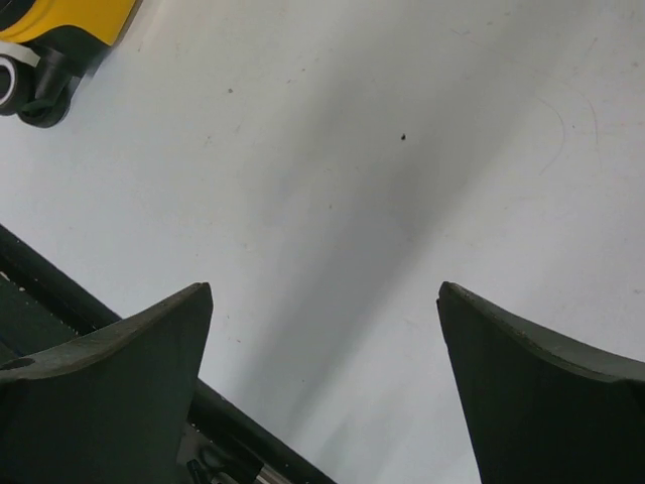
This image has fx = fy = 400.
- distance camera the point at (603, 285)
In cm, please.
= 33.5
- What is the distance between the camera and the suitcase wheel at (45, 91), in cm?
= 36.9
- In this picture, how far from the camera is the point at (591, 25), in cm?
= 32.3
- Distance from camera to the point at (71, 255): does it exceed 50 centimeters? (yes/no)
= no
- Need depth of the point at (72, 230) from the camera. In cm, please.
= 41.4
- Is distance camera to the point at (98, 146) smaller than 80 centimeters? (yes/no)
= yes
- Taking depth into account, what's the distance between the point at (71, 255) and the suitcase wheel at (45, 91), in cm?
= 16.2
